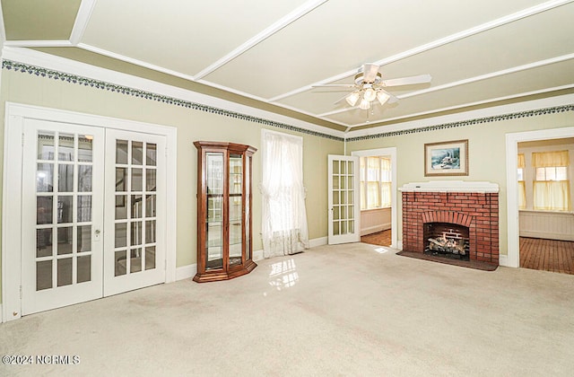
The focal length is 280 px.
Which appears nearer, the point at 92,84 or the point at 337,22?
the point at 337,22

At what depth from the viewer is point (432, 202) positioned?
18.2 ft

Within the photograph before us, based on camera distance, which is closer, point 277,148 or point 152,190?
point 152,190

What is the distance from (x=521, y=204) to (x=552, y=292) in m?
5.25

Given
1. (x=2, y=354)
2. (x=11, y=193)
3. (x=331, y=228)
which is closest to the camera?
(x=2, y=354)

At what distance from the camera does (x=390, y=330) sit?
2.64 meters

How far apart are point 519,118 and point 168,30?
215 inches

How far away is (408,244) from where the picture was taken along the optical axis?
19.2ft

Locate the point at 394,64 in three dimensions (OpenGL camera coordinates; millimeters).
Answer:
(1239, 1435, -3252)

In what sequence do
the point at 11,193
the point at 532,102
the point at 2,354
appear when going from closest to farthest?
1. the point at 2,354
2. the point at 11,193
3. the point at 532,102

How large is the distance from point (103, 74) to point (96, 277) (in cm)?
240

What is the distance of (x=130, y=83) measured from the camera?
3555mm

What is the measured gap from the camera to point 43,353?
228cm

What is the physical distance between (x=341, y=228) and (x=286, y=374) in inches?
188

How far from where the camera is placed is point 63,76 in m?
3.11

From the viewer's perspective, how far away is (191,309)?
3076mm

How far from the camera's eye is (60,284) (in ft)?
10.2

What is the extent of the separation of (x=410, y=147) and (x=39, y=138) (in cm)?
609

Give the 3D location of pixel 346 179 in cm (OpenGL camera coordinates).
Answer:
(142, 22, -670)

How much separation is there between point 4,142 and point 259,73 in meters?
2.75

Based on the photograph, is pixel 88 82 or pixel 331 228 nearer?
pixel 88 82

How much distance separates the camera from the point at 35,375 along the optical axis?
2.02 metres

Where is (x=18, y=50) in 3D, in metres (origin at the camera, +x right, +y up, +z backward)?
(-2.68, 1.37, -2.81)
